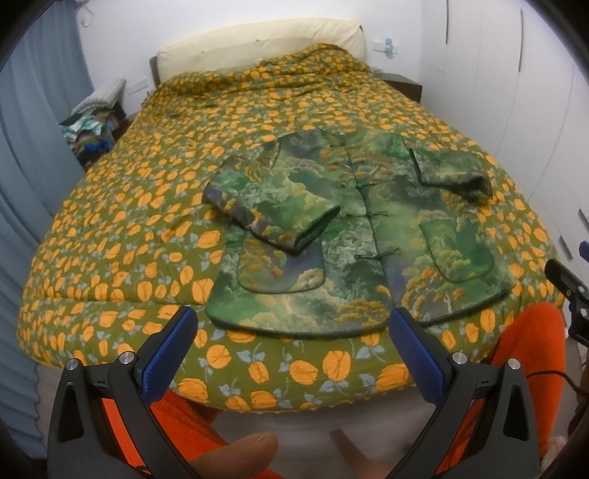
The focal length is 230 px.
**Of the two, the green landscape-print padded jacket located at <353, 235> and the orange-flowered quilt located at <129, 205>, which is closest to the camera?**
the green landscape-print padded jacket

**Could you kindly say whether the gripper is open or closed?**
It is open.

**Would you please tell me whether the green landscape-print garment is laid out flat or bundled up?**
It is laid out mostly flat, with its sleeves folded in over it.

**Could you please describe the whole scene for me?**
A bedroom is seen from above the foot of a bed covered with a green quilt patterned in orange and pale blue-grey. A green landscape-print garment lies on top of it, with blue-grey curtains on the left and white cupboard doors on the right. Black gripper parts and bright orange fabric are visible in the foreground.

